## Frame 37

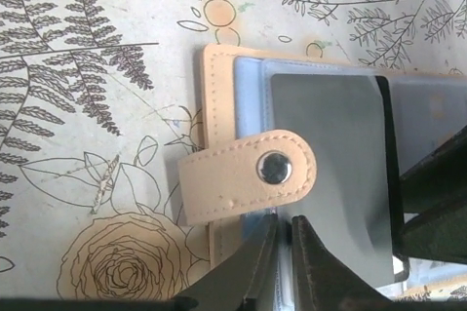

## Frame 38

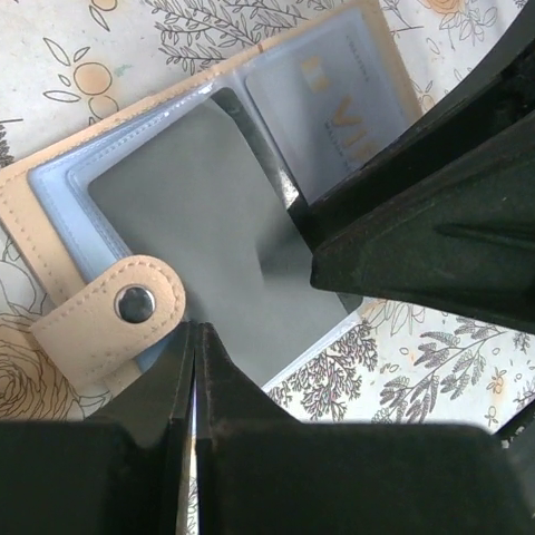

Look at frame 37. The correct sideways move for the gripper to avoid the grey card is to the left.
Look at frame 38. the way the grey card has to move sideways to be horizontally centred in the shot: right.
